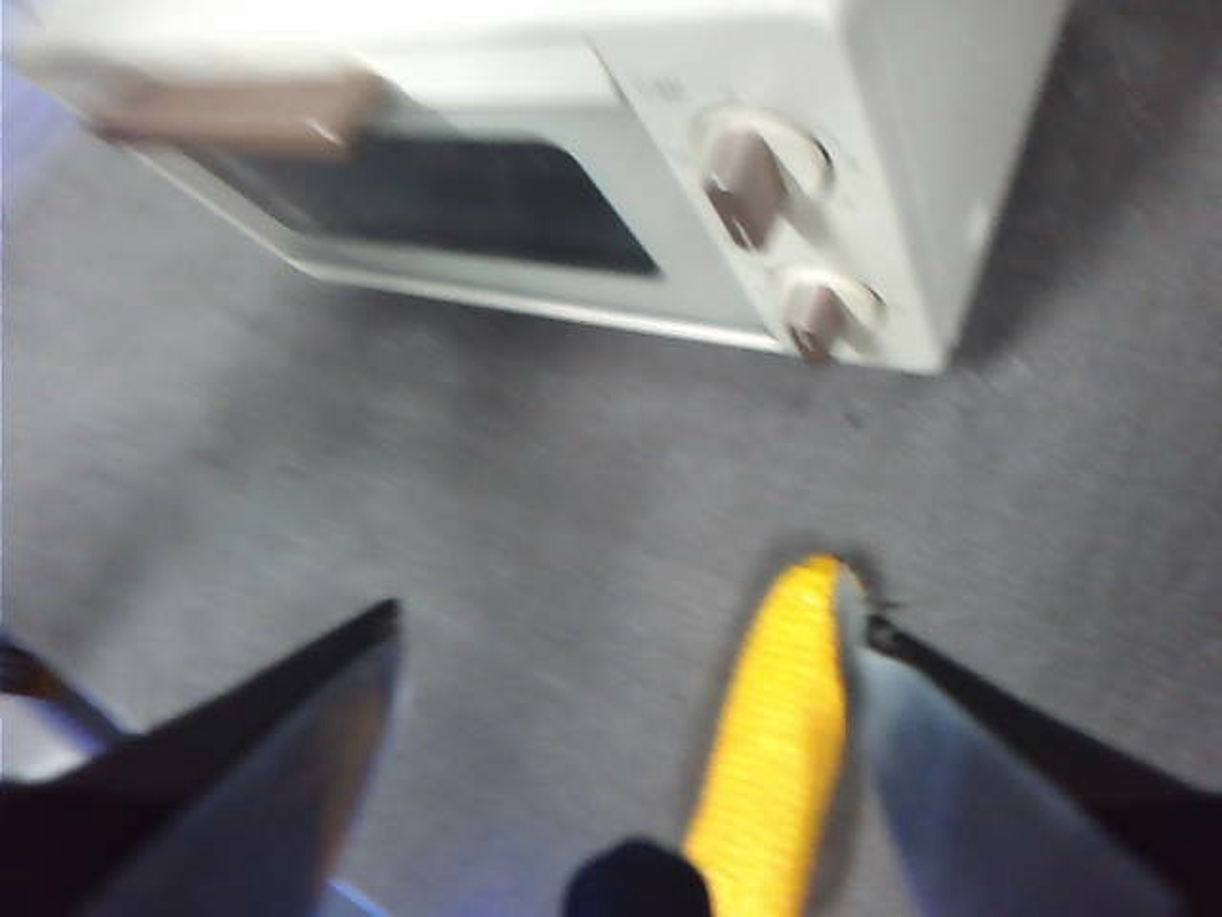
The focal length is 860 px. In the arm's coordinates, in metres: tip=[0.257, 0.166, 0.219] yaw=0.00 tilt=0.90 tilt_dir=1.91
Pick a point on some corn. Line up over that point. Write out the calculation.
Corn: at (772, 746)
Spot straight below the gripper: (838, 766)
Error right in the image ≈ -0.019 m
Error up in the image ≈ 0.006 m
Image right, in the arm's axes = (cos(yaw), sin(yaw)) = (cos(0.00), sin(0.00)) = (1.000, 0.000)
Image up, in the arm's axes = (-sin(yaw), cos(yaw)) = (0.000, 1.000)
Move = error right × image right + error up × image up = -0.019 × (1.000, 0.000) + 0.006 × (0.000, 1.000) = (-0.019, 0.006) m
New position = tip + move = (0.257, 0.166) + (-0.019, 0.006) = (0.238, 0.172) m
Length of the move = √((-0.019)² + 0.006²) = 0.01992 m
Lined up before moving (within 0.02 m)? 0.01992 < 0.02, so yes
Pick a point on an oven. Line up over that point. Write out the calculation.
Oven: at (571, 113)
Spot straight below the gripper: (838, 766)
Error right in the image ≈ -0.030 m
Error up in the image ≈ 0.155 m
Image right, in the arm's axes = (cos(yaw), sin(yaw)) = (cos(0.00), sin(0.00)) = (1.000, 0.000)
Image up, in the arm's axes = (-sin(yaw), cos(yaw)) = (0.000, 1.000)
Move = error right × image right + error up × image up = -0.030 × (1.000, 0.000) + 0.155 × (0.000, 1.000) = (-0.030, 0.155) m
New position = tip + move = (0.257, 0.166) + (-0.030, 0.155) = (0.227, 0.321) m
Length of the move = √((-0.030)² + 0.155²) = 0.158 m
Lined up before moving (within 0.02 m)? 0.158 ≥ 0.02, so no
